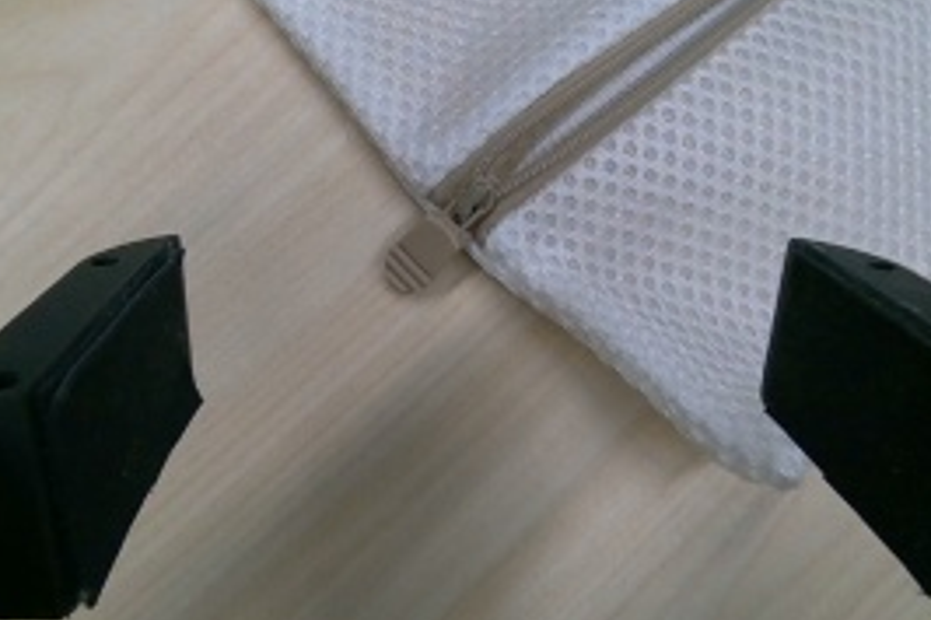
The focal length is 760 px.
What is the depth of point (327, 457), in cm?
14.6
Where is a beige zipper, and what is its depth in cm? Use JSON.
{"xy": [631, 75], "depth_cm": 16.3}
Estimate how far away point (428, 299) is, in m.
0.15
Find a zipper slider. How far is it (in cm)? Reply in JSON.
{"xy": [425, 253], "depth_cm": 15.5}
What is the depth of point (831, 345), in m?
0.09
